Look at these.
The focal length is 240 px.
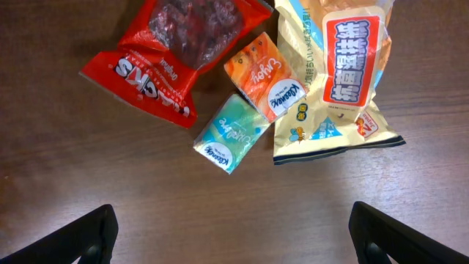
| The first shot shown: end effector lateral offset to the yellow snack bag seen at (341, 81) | right by 10.9 cm |
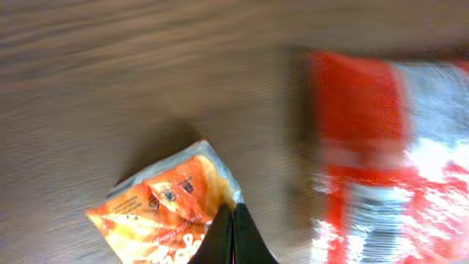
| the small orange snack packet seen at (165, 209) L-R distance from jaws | left by 2.8 cm |
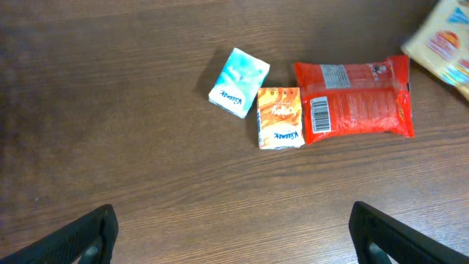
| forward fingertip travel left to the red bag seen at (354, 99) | 21.2 cm |
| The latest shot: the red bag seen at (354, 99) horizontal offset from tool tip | right by 14.9 cm |
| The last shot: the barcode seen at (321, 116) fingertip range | 23.0 cm |
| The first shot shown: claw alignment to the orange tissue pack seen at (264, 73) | right by 2.9 cm, up by 2.3 cm |
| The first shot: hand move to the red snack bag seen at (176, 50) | left by 5.5 cm, up by 4.3 cm, forward by 16.4 cm |
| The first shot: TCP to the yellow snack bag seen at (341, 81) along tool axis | 17.0 cm |
